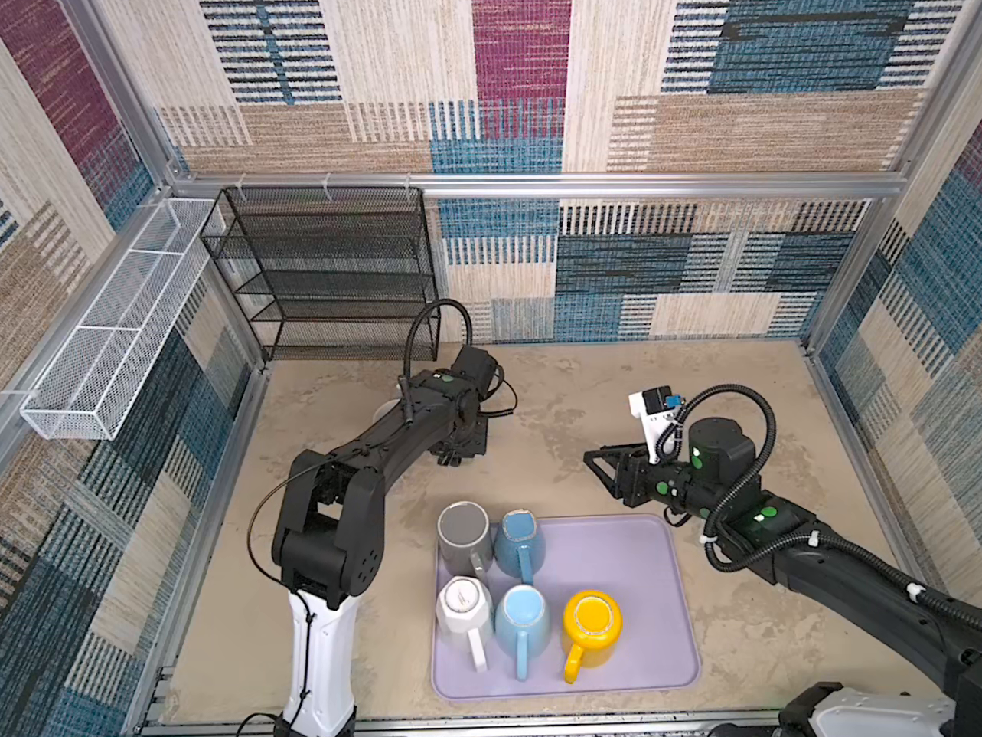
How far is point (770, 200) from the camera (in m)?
1.024
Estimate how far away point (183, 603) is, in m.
0.951
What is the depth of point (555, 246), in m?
1.095
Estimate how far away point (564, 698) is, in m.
0.800
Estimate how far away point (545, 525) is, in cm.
97.7
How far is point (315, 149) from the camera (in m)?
0.928
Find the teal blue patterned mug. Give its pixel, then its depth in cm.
(519, 548), 84.8 cm
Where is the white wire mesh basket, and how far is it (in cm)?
(99, 371), 73.4 cm
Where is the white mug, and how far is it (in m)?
(464, 613), 0.769 m
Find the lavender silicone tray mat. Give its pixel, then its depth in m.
(610, 610), 0.782 m
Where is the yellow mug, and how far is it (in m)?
(594, 620), 0.771 m
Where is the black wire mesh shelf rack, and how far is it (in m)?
(319, 273), 1.122 m
